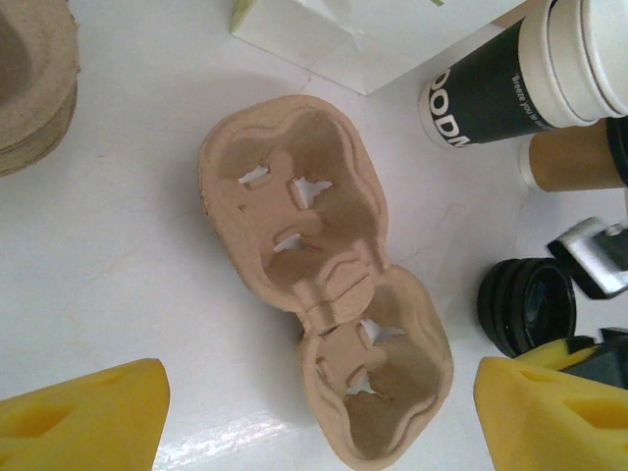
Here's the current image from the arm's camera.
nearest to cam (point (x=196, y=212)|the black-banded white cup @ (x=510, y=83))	point (x=196, y=212)
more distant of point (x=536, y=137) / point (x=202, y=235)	point (x=536, y=137)
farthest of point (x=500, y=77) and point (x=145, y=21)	point (x=500, y=77)
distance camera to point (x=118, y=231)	191 millimeters
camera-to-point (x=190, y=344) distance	205 millimeters
